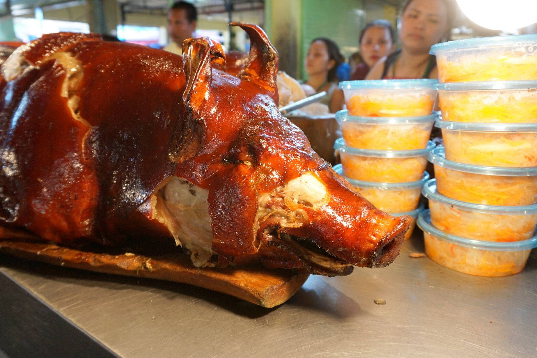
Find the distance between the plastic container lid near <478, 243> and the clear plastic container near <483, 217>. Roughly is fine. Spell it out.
Three centimetres
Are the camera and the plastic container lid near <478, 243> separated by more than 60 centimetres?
No
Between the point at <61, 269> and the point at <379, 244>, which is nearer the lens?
The point at <379, 244>
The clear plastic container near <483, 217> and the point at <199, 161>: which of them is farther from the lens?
The clear plastic container near <483, 217>
